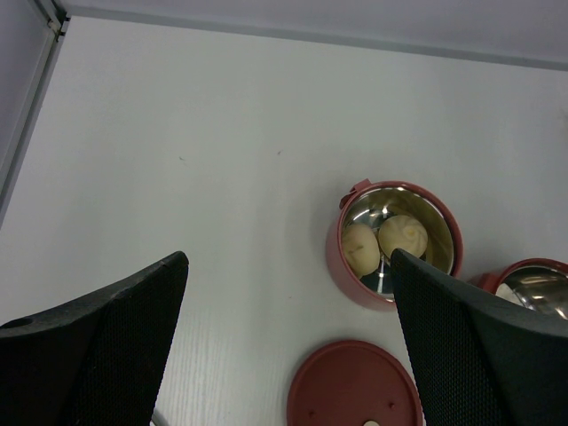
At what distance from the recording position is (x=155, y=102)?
19.16 inches

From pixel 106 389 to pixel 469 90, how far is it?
0.621 metres

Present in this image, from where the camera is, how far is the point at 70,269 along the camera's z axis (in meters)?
0.398

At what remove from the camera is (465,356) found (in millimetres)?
84

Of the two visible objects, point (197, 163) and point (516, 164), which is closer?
point (197, 163)

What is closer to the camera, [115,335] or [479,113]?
[115,335]

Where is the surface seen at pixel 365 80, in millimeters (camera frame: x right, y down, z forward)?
(118, -207, 537)

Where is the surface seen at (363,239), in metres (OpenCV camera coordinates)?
(0.083, 0.028, 0.390)

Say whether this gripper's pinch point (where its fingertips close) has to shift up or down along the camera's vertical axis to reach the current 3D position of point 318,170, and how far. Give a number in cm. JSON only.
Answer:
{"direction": "up", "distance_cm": 7.7}

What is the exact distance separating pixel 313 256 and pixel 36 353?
379 millimetres

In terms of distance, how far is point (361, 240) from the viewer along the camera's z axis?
390mm

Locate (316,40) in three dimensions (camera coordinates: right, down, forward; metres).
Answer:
(0.045, -0.285, 0.568)

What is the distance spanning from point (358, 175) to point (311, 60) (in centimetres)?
20.5

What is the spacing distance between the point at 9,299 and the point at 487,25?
2.494ft

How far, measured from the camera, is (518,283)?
1.300 ft

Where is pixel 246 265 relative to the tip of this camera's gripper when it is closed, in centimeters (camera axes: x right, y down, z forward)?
(-5.0, 4.4, 27.1)

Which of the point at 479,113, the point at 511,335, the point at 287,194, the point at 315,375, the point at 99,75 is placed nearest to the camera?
the point at 511,335

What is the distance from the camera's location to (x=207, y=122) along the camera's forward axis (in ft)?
1.586

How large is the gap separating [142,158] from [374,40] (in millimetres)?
419

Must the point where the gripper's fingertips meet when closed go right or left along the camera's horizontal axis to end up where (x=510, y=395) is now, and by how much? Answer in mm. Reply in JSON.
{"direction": "right", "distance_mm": 45}

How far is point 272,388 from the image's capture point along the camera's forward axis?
377 millimetres

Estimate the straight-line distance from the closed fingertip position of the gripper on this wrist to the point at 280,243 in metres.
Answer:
0.285

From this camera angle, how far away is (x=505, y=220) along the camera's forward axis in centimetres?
47.5

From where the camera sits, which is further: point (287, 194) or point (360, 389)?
point (287, 194)

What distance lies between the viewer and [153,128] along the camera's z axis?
0.472 meters

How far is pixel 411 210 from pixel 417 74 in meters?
0.261

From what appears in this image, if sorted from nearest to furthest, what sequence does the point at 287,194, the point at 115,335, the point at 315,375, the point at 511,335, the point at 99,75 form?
the point at 511,335 → the point at 115,335 → the point at 315,375 → the point at 287,194 → the point at 99,75
